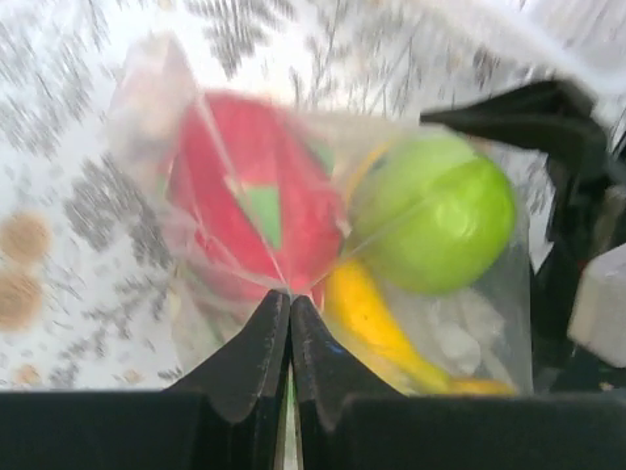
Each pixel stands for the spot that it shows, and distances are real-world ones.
the point at <555, 131> to the point at <538, 353> straight line - 12 centimetres.
estimated 3D distance, the point at <155, 386> to the point at <576, 244> - 28 centimetres.
the point at <51, 222> depth estimate - 32 centimetres.
